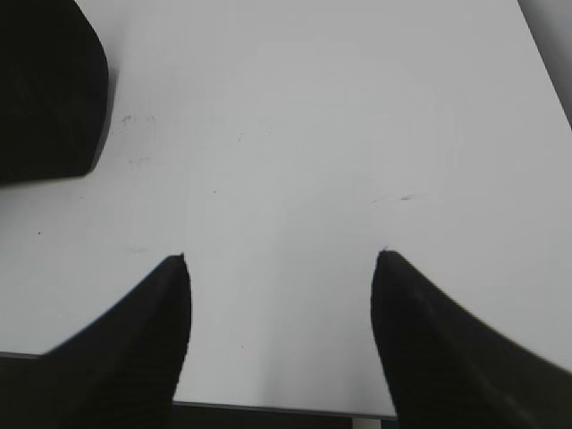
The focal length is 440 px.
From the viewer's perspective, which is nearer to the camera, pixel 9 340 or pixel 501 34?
pixel 9 340

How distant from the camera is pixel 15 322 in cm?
33.2

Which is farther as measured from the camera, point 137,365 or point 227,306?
point 227,306

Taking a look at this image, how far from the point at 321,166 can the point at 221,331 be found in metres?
0.17

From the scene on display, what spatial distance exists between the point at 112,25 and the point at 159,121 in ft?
0.59

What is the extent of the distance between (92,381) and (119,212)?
1.122ft

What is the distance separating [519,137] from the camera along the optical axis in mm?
432

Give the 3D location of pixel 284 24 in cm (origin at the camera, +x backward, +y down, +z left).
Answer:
(-53.8, -21.2, 0.4)

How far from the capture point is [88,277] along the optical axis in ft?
1.15

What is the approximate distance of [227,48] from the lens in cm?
51.2

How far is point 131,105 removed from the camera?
1.509ft

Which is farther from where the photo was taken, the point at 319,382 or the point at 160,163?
the point at 160,163

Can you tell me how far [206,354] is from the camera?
0.32m

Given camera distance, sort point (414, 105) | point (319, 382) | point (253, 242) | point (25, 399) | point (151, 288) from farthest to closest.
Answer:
point (414, 105), point (253, 242), point (319, 382), point (151, 288), point (25, 399)

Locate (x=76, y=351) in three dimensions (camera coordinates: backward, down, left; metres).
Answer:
(-0.075, 0.026, 0.036)

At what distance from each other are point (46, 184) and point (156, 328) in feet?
1.22

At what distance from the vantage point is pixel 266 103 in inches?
18.17

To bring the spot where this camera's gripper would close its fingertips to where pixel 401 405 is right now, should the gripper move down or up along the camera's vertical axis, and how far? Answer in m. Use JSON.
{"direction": "down", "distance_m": 0.022}

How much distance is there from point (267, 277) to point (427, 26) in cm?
37.7

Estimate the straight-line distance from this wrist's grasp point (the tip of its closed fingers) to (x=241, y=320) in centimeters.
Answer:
22.2

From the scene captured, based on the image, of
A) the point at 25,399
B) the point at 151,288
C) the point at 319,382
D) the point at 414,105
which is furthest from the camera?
the point at 414,105

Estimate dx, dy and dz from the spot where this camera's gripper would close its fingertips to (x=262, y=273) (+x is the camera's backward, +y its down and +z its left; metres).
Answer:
(-0.230, 0.035, 0.019)

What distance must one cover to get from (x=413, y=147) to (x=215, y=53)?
9.85 inches

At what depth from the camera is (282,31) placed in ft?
1.74

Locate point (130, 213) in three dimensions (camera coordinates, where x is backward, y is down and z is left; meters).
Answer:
(-0.386, 0.013, 0.138)

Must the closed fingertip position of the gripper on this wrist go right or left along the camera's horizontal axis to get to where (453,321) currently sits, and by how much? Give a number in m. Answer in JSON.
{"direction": "right", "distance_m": 0.033}

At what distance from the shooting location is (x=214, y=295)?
0.34 meters
